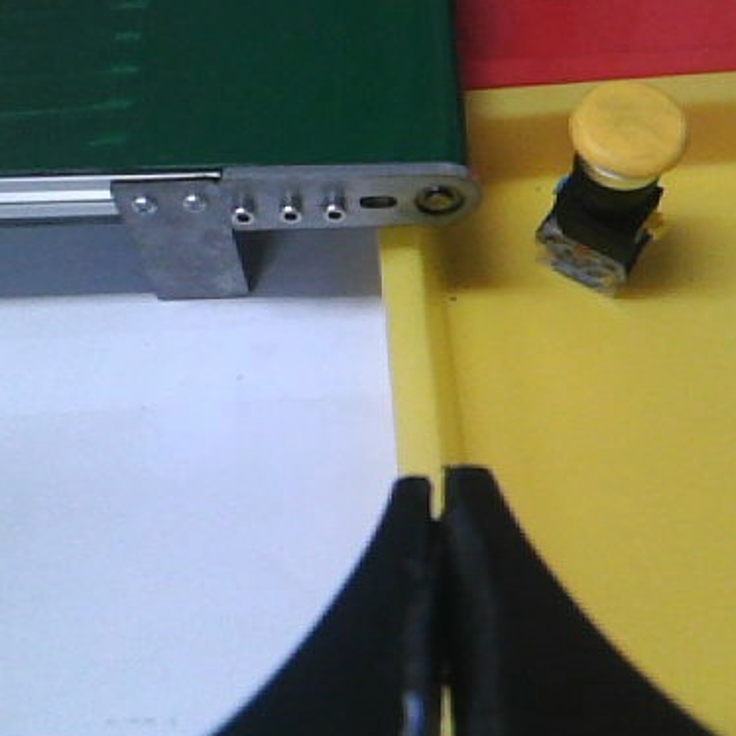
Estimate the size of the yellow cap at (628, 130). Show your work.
Physical size: about 3.5 cm
Opposite edges: (571, 130), (685, 130)
Size in the image = 685 - 571 = 114 px
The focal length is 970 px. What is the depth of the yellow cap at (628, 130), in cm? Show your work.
Depth = focal length * physical size / size in the image = 970 * 3.5 / 114 = 29.8 cm
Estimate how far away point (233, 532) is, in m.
0.312
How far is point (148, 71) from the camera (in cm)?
32.0
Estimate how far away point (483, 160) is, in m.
0.379
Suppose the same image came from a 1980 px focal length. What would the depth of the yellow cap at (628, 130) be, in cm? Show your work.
Depth = focal length * physical size / size in the image = 1980 * 3.5 / 114 = 60.8 cm
